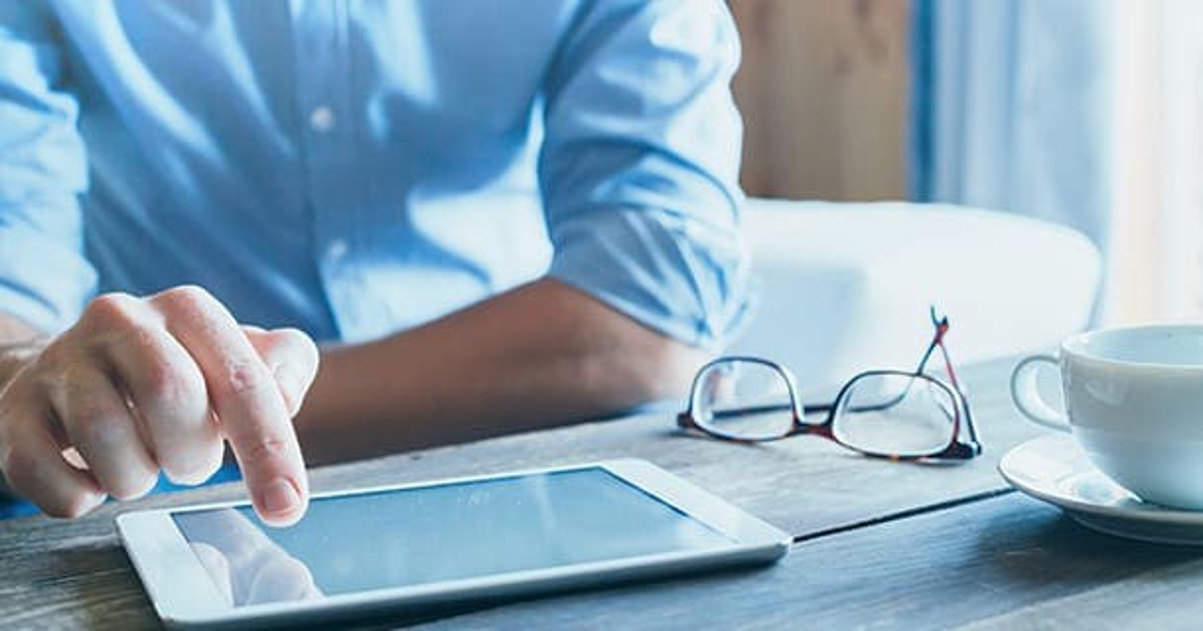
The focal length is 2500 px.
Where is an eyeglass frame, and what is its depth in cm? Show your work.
Pixel: (827, 426)
Edges: (677, 415), (965, 407)
Apparent size = √((965 − 677)² + (415 − 407)²) = 288 px
Physical size ≈ 11.9 cm
Depth = focal length × physical size / apparent size = 2500 × 11.9 / 288 = 103.3 cm
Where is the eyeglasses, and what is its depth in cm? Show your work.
Pixel: (850, 415)
Edges: (689, 399), (969, 415)
Apparent size = √((969 − 689)² + (415 − 399)²) = 280 px
Physical size ≈ 12.5 cm
Depth = focal length × physical size / apparent size = 2500 × 12.5 / 280 = 111.6 cm
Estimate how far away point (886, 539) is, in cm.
92.3
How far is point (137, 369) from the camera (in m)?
0.913
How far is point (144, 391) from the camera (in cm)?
90.9
